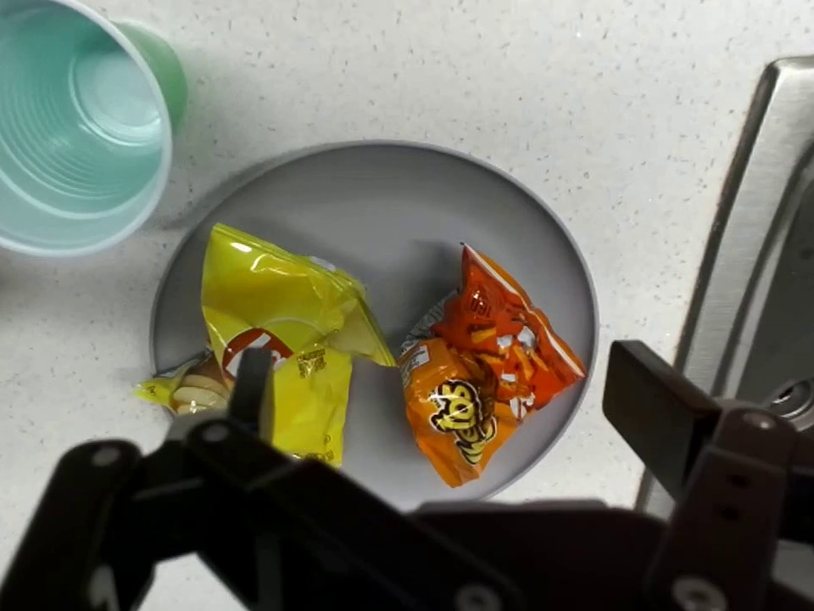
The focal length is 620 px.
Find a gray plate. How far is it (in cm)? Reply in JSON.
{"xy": [376, 206], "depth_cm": 34.3}
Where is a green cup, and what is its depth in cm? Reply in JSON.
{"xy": [44, 86], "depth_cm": 28.7}
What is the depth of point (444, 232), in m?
0.350
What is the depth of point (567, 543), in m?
0.086
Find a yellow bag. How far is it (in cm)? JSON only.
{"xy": [281, 302], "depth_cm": 29.6}
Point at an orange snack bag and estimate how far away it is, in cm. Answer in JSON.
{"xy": [489, 363], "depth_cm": 31.3}
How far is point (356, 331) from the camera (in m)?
0.314
